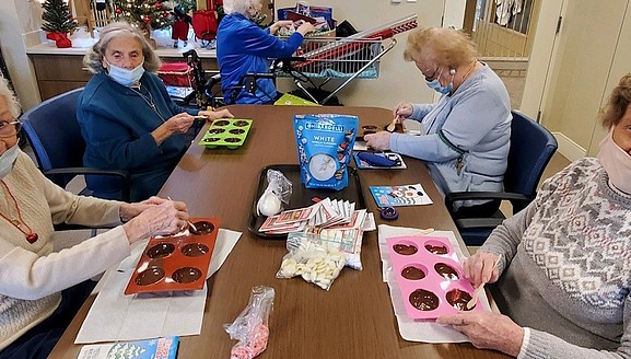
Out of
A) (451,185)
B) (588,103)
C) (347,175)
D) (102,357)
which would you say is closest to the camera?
(102,357)

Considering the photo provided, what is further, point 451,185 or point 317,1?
point 317,1

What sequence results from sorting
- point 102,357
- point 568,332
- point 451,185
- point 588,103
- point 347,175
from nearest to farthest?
point 102,357 → point 568,332 → point 347,175 → point 451,185 → point 588,103

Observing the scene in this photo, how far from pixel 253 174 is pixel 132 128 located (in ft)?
2.24

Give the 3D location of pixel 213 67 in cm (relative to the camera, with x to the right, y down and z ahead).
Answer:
(-84, -93, 394)

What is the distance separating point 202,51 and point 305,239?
3008 millimetres

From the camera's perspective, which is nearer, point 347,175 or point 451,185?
point 347,175

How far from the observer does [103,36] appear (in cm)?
202

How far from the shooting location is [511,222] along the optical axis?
1.38 meters

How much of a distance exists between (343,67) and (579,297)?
264 cm

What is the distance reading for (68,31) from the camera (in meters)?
3.90

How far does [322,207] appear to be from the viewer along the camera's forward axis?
1.34m

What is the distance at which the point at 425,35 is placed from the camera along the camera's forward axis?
6.64ft

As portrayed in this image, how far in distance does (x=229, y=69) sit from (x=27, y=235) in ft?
6.87

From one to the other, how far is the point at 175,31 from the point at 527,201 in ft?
10.5

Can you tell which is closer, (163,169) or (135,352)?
(135,352)

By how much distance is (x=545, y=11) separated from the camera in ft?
13.2

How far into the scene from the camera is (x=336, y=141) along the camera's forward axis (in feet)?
4.75

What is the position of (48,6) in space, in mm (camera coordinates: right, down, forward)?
(-2113, -1372, 3791)

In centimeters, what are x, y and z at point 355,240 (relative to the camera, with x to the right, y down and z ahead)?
(11, 16, 125)

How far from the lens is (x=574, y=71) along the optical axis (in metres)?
3.91

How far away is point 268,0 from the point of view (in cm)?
427

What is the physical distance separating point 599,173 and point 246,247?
91 cm
